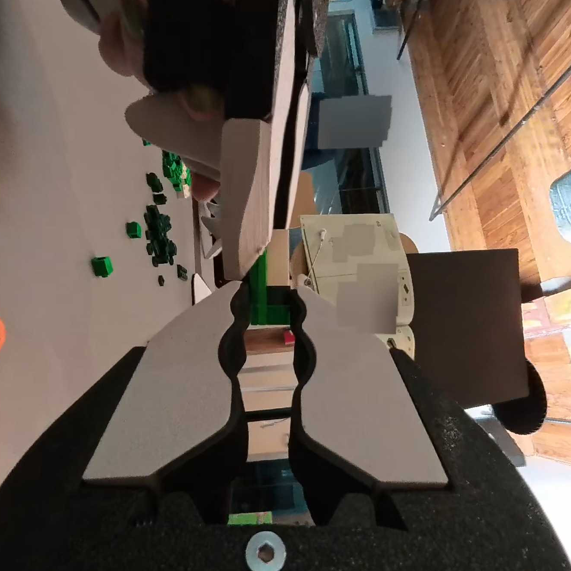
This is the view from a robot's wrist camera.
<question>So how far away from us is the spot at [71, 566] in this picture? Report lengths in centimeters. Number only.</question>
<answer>4.3</answer>
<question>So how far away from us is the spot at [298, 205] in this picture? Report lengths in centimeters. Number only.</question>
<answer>208.4</answer>
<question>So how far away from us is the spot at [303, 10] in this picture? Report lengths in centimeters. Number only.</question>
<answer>13.5</answer>
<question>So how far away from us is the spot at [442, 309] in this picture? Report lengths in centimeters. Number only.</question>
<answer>61.5</answer>
